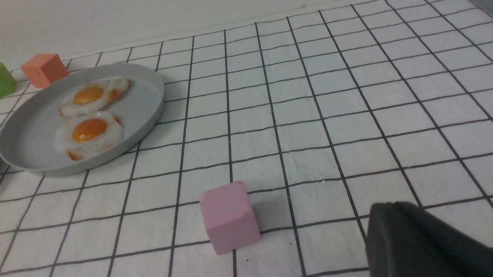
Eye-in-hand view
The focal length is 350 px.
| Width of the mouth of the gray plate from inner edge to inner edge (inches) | 7.0 |
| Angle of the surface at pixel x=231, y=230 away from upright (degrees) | 1 |
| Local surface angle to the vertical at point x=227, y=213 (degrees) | 87 |
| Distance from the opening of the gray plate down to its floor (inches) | 0.7 |
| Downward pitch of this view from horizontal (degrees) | 42 |
